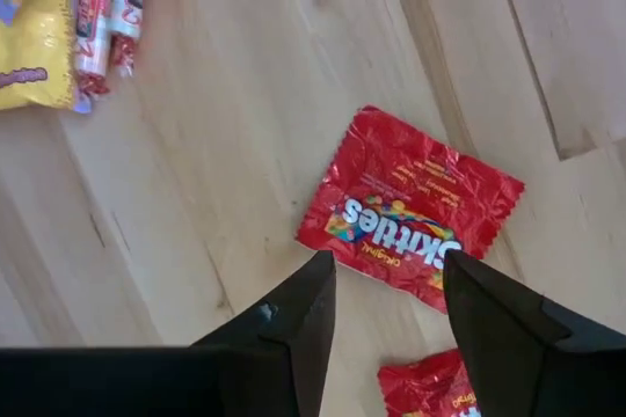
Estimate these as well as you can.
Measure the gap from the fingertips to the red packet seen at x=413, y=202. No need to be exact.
0.07 metres.

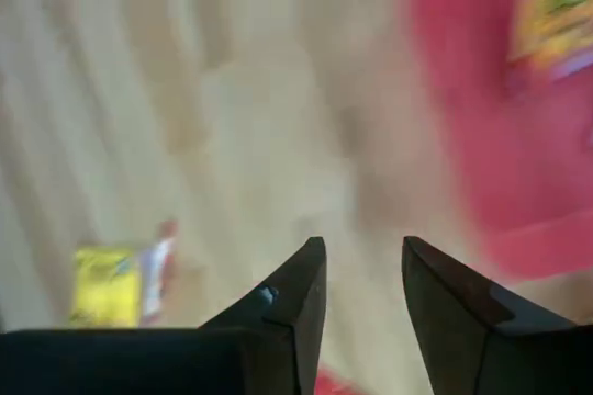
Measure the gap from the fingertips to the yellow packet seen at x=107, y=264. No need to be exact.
0.28 metres.

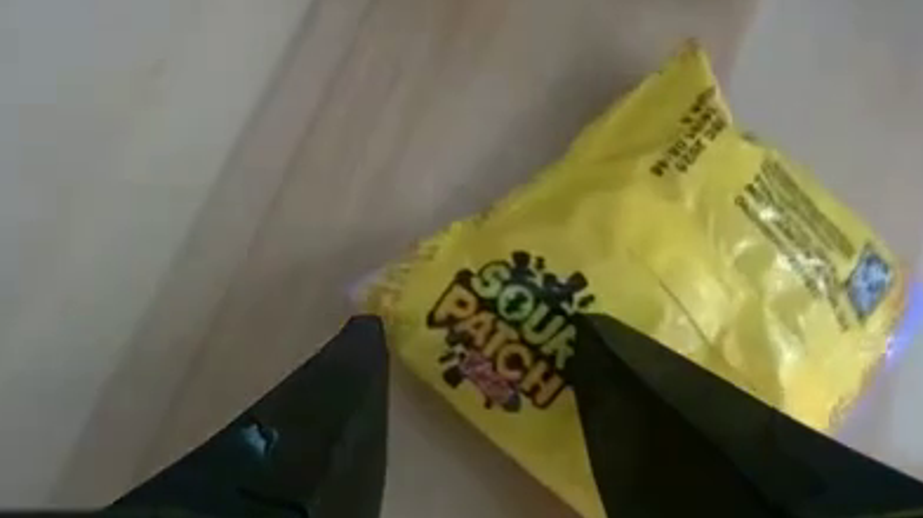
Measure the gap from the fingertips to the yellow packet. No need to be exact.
0.03 metres.

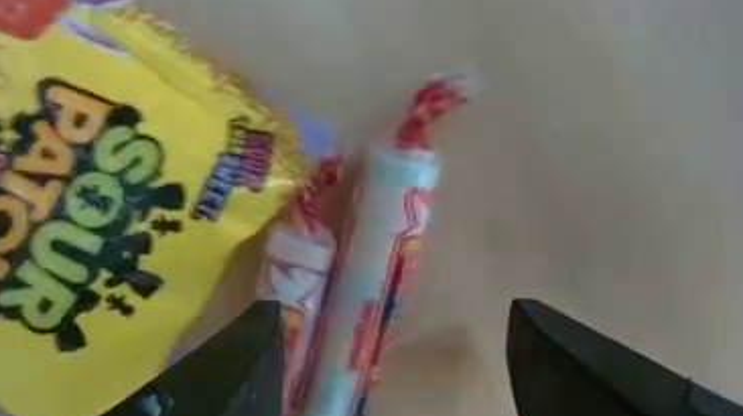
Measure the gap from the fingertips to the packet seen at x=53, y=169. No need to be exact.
0.06 metres.

